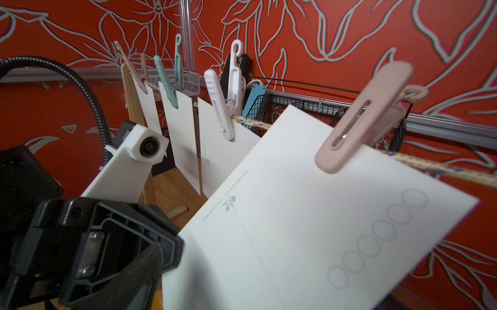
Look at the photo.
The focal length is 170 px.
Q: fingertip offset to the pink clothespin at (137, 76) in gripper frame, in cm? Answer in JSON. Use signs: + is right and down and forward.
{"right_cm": -18.4, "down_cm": -6.1, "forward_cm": 25.5}
